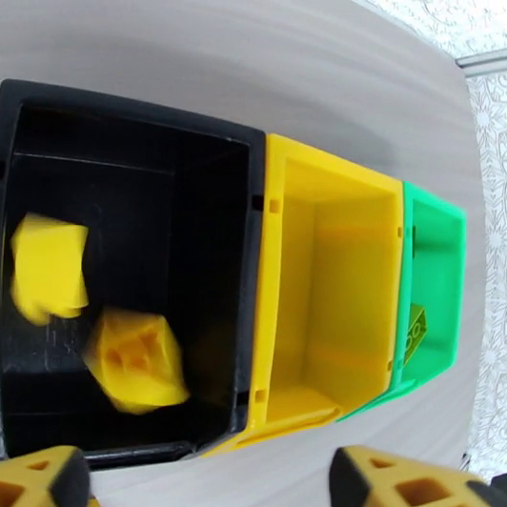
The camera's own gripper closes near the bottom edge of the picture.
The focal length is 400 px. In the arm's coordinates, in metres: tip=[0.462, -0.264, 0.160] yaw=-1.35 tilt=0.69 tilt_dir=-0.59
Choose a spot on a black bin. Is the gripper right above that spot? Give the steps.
Black bin: at (164, 184)
Spot straight below the gripper: (67, 361)
Gap right in the image ≈ 0.056 m
Gap up in the image ≈ 0.100 m
Image right, in the arm's axes = (cos(yaw), sin(yaw)) = (cos(-1.35), sin(-1.35)) = (0.219, -0.976)
Image up, in the arm's axes = (-sin(yaw), cos(yaw)) = (0.976, 0.219)
Move = gap right × image right + gap up × image up = 0.056 × (0.219, -0.976) + 0.100 × (0.976, 0.219) = (0.110, -0.033) m
Target = tip + move = (0.462, -0.264) + (0.110, -0.033) = (0.572, -0.297) m
Distance to move = √(0.110² + (-0.033)²) = 0.115 m
Lined up (within 0.02 m)? 0.115 ≥ 0.02, so no
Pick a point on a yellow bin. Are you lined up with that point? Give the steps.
Yellow bin: at (333, 213)
Spot straight below the gripper: (67, 361)
Gap right in the image ≈ 0.182 m
Gap up in the image ≈ 0.092 m
Image right, in the arm's axes = (cos(yaw), sin(yaw)) = (cos(-1.35), sin(-1.35)) = (0.219, -0.976)
Image up, in the arm's axes = (-sin(yaw), cos(yaw)) = (0.976, 0.219)
Move = gap right × image right + gap up × image up = 0.182 × (0.219, -0.976) + 0.092 × (0.976, 0.219) = (0.130, -0.157) m
Target = tip + move = (0.462, -0.264) + (0.130, -0.157) = (0.592, -0.421) m
Distance to move = √(0.130² + (-0.157)²) = 0.204 m
Lined up (within 0.02 m)? 0.204 ≥ 0.02, so no
